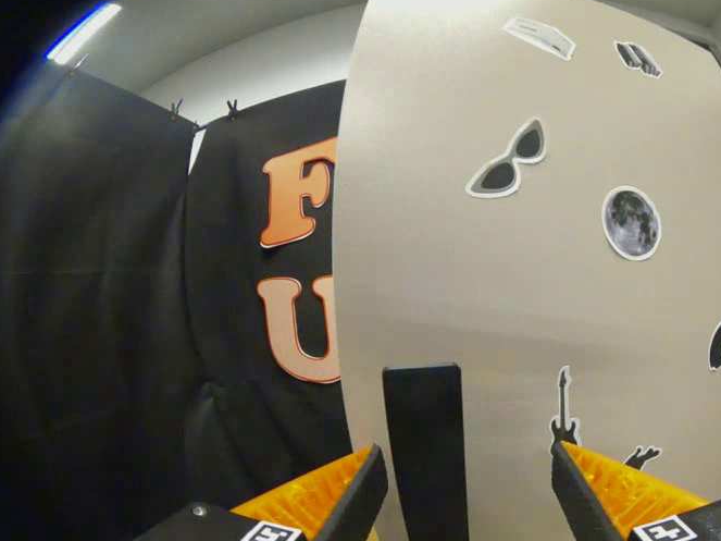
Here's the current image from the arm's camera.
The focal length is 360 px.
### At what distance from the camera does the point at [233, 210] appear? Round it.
Roughly 102 centimeters.

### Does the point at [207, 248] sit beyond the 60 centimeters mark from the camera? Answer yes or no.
Yes.

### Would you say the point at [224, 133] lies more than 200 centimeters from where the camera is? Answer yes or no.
No.

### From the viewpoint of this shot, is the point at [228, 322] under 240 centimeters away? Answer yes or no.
Yes.

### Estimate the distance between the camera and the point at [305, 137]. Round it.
Roughly 93 centimeters.

